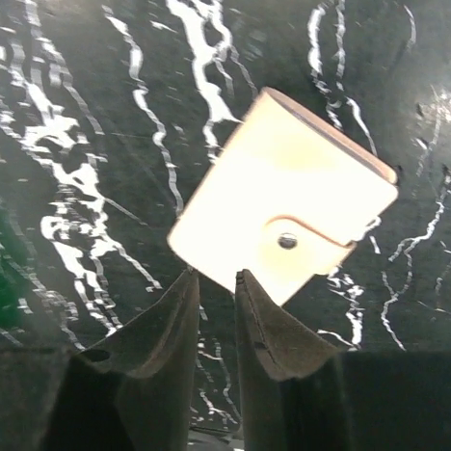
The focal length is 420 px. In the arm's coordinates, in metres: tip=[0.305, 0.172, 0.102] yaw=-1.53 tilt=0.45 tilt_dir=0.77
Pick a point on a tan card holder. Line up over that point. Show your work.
Tan card holder: pixel (295, 191)
Spot straight below the gripper: (258, 193)
Gap right in the image ~ 0.018 m
Gap up in the image ~ 0.004 m
Image right, in the arm's axes = (cos(yaw), sin(yaw)) = (cos(-1.53), sin(-1.53)) = (0.041, -0.999)
Image up, in the arm's axes = (-sin(yaw), cos(yaw)) = (0.999, 0.041)
Move = gap right * image right + gap up * image up = 0.018 * (0.041, -0.999) + 0.004 * (0.999, 0.041) = (0.005, -0.018) m
New position = tip + move = (0.305, 0.172) + (0.005, -0.018) = (0.310, 0.154) m
Distance to move = sqrt(0.005**2 + (-0.018)**2) = 0.019 m
Lined up before the move (within 0.02 m)? 0.019 < 0.02, so yes
